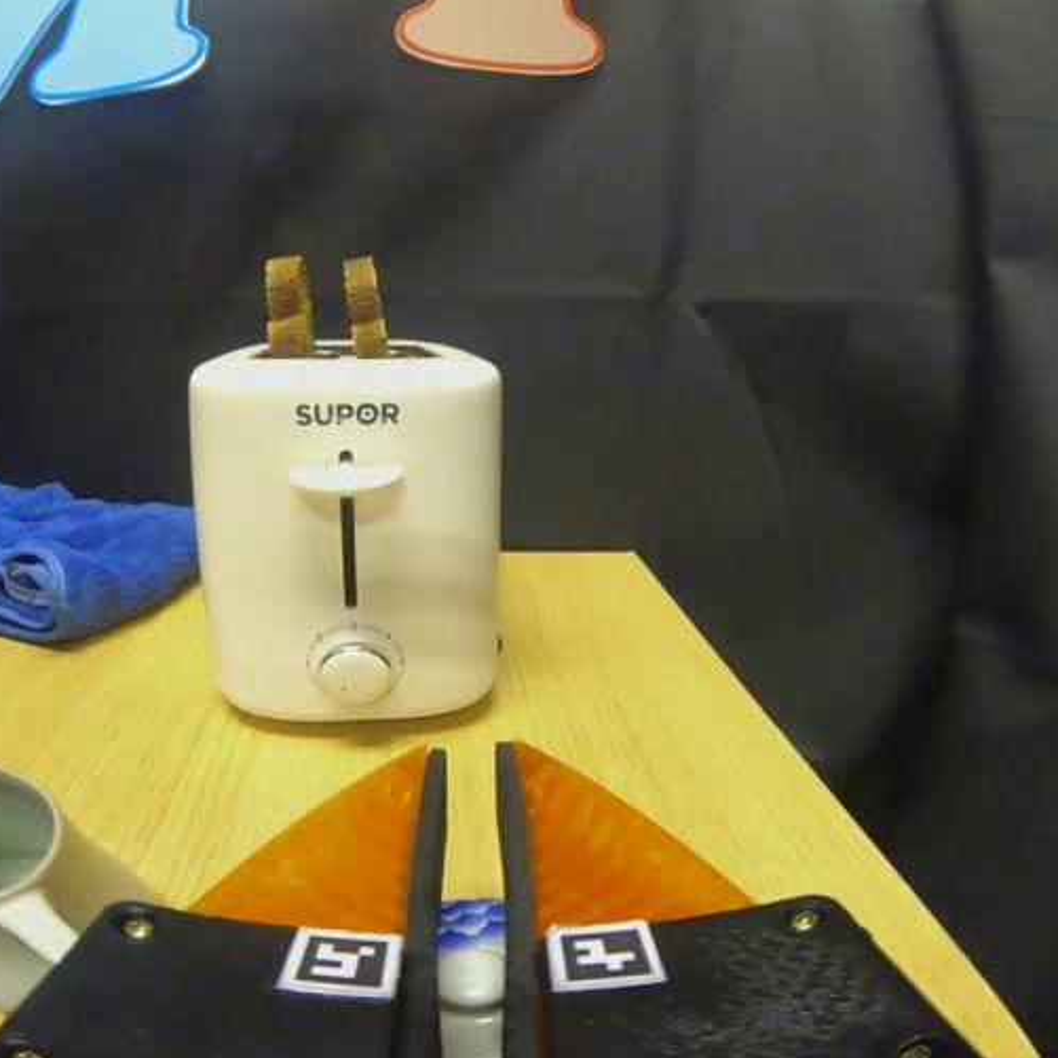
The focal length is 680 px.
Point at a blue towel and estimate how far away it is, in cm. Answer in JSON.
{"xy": [11, 560], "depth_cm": 30.8}
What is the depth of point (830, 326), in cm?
40.2
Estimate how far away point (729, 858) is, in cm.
17.0
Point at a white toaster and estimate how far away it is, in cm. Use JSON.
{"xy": [349, 444], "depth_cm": 23.0}
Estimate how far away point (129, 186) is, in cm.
40.1
